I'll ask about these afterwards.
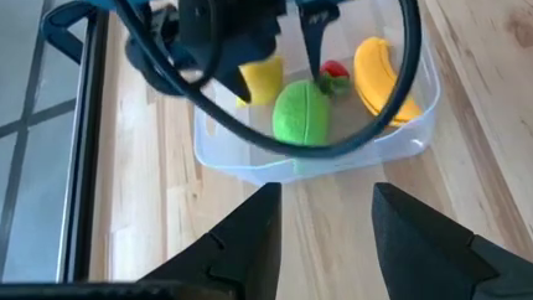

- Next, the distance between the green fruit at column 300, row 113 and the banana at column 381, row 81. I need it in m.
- 0.074 metres.
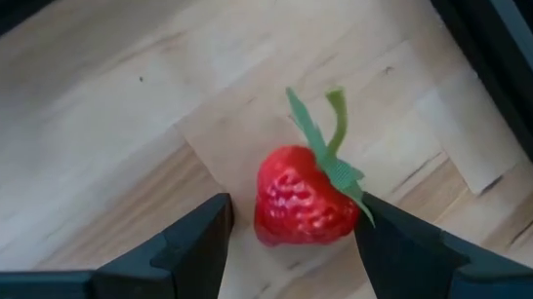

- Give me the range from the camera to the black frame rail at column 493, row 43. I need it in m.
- 0.108 metres.
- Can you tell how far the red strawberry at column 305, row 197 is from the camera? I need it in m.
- 0.092 metres.
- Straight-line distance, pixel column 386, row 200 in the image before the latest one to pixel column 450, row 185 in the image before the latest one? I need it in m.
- 0.245 metres.
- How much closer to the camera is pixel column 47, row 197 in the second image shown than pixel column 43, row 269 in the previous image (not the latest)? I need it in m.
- 1.590 metres.
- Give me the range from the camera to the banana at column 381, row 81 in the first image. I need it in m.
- 0.334 metres.
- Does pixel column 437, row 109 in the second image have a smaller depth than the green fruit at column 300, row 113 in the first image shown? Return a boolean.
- True
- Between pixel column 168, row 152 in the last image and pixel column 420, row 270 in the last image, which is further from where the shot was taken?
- Pixel column 168, row 152 in the last image.
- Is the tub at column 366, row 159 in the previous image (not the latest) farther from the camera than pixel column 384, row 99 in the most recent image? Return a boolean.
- True
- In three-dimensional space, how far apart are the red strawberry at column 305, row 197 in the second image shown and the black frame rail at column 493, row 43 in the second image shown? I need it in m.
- 0.084 metres.
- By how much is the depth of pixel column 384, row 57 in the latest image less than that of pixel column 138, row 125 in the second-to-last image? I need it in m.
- 0.357 metres.
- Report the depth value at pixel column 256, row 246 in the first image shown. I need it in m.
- 0.071 metres.
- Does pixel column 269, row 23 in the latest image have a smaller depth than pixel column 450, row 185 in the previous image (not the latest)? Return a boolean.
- True
